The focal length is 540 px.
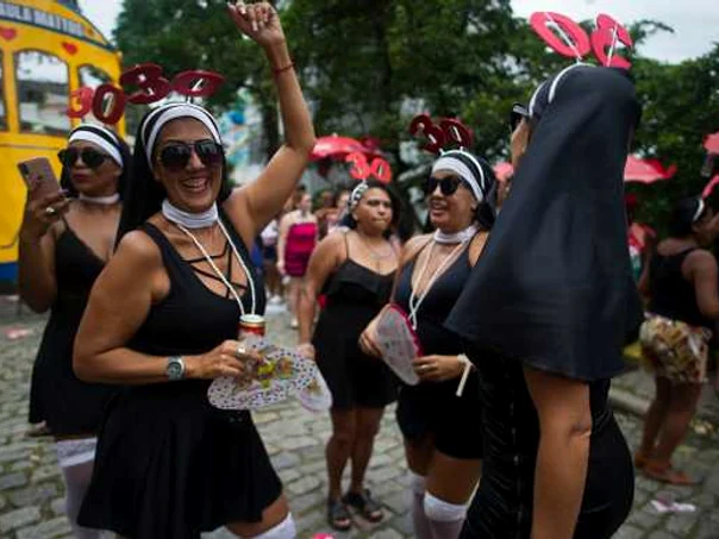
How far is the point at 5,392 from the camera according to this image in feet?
18.2

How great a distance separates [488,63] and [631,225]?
5243 mm

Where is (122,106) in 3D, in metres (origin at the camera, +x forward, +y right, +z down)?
(2.34, -1.05, -0.72)

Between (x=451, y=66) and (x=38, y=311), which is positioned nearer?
(x=38, y=311)

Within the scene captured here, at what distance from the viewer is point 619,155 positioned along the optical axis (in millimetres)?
1303

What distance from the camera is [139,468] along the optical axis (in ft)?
6.27

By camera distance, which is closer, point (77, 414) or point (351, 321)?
point (77, 414)

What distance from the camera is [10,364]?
635 centimetres

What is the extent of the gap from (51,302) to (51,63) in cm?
651

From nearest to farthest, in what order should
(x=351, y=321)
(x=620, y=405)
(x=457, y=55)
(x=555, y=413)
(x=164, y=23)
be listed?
(x=555, y=413), (x=351, y=321), (x=620, y=405), (x=457, y=55), (x=164, y=23)

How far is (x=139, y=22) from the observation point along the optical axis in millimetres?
23959

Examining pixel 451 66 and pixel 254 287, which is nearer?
pixel 254 287

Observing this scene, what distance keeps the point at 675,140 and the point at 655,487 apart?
3.74 metres

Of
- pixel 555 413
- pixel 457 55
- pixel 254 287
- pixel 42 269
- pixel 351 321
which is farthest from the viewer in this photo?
pixel 457 55

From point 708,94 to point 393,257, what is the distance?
4312 millimetres

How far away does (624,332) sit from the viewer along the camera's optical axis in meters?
1.36

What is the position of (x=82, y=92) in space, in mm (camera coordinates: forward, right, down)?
(2626, -1377, -882)

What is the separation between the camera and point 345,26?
11677 millimetres

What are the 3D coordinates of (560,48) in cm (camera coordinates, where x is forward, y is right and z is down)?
(180, 66, -73)

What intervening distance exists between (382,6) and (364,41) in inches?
32.1

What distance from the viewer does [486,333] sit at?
132 cm

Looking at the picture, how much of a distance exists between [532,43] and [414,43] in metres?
2.09

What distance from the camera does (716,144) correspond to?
429 centimetres
